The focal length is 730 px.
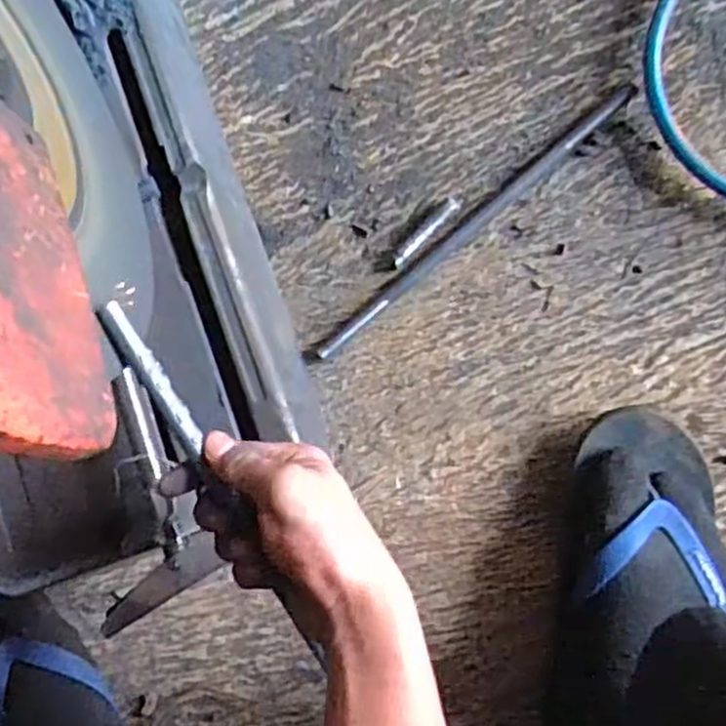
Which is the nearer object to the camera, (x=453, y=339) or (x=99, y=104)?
(x=99, y=104)

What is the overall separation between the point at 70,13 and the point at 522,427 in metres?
0.431

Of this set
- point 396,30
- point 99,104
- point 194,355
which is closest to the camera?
point 99,104

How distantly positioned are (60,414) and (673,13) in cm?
50.4

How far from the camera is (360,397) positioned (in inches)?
21.89

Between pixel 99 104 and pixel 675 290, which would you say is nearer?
pixel 99 104

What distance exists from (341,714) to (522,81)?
1.488 ft

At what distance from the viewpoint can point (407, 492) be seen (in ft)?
1.785

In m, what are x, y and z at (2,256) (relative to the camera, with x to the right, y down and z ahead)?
(-0.128, -0.038, 0.258)

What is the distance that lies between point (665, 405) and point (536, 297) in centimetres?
11.9

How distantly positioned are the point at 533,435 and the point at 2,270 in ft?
1.250

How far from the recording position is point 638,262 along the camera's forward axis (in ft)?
1.720

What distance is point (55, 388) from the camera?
266 millimetres

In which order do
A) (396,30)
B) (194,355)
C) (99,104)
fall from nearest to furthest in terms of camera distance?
(99,104) < (194,355) < (396,30)

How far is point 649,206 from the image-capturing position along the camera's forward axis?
1.732 feet

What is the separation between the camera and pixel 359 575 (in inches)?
12.85

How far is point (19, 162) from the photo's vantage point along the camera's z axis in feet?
0.936

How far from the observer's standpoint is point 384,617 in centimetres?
31.9

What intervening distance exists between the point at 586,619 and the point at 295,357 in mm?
268

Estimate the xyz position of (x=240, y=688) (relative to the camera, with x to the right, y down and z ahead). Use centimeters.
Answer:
(-9.4, 24.9, 55.8)

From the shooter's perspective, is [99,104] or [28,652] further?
[28,652]

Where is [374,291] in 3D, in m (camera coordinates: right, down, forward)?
(0.009, -0.055, 0.555)

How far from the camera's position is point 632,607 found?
44.4 cm
